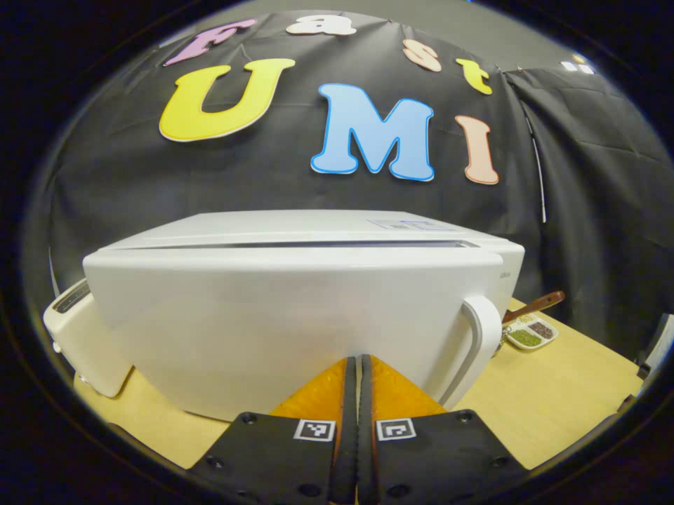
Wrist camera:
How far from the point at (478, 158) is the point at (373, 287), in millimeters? 792 mm
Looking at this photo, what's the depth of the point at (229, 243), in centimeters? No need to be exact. 15 cm
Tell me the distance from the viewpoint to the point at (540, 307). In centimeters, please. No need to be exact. 24 cm
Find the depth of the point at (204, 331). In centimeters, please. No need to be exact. 12 cm
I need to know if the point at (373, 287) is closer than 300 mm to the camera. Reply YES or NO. YES
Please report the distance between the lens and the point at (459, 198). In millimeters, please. 618 mm
